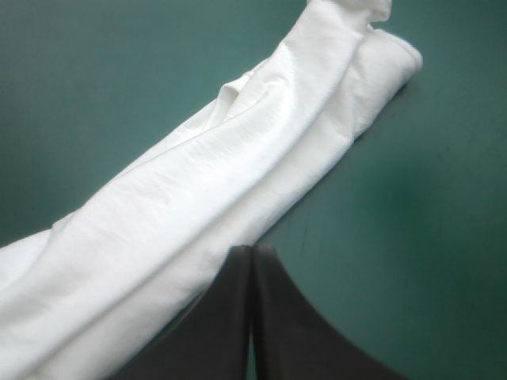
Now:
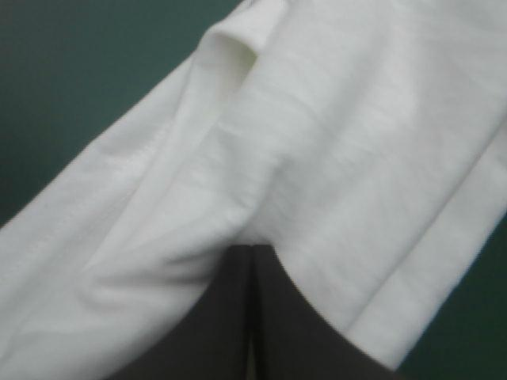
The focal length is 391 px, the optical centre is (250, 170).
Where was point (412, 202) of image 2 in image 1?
[305, 148]
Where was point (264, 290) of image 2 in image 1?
on the gripper
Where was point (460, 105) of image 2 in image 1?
[327, 114]
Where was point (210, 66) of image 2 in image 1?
[228, 100]
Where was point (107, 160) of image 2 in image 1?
[189, 130]
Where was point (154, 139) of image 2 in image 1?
[206, 124]
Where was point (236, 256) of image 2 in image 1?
on the gripper
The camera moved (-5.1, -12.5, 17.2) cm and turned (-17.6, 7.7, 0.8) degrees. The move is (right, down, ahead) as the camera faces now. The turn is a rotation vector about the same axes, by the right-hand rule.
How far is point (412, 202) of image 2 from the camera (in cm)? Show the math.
Match in image 1: (305, 148)
Lens distortion: small
With the camera's turn undone = (305, 148) rotated by (17.6, -7.7, -0.8) degrees = (252, 22)
Parallax in y = 22 - 202 = -180 px
Pixels from centre = 22 - 170 = -148 px
Depth = (focal length × move down - pixels from centre × move ahead) / parallax = (391 × (-12.5) - (-148) × 17.2) / (-180) = (-4887.5 - (-2545.6)) / (-180) = -2341.9 / (-180) = 13.0 cm
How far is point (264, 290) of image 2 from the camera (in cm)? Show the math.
Match in image 1: it moves with the camera, so can't triangulate
Estimated depth ≈ 8.9 cm
